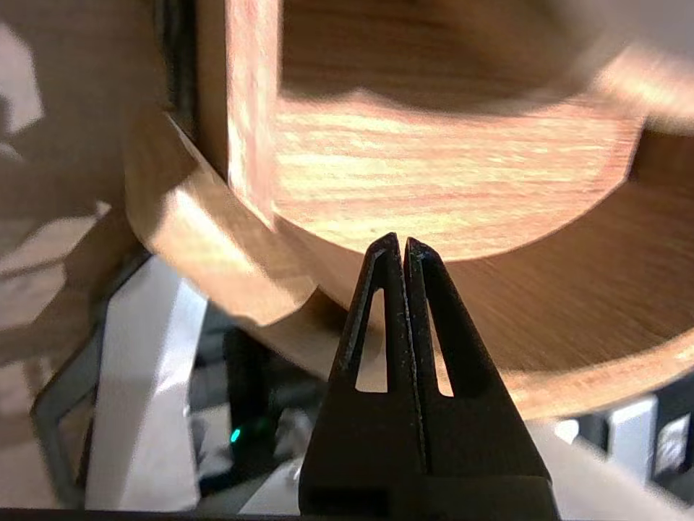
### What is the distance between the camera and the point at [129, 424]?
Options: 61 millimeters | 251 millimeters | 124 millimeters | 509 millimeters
509 millimeters

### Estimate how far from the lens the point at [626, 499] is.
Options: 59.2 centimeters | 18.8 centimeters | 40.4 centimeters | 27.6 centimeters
27.6 centimeters

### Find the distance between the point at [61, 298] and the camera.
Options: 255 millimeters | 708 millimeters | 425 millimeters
708 millimeters

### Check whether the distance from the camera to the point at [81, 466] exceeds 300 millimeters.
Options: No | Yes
Yes

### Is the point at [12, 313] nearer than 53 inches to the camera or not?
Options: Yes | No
Yes

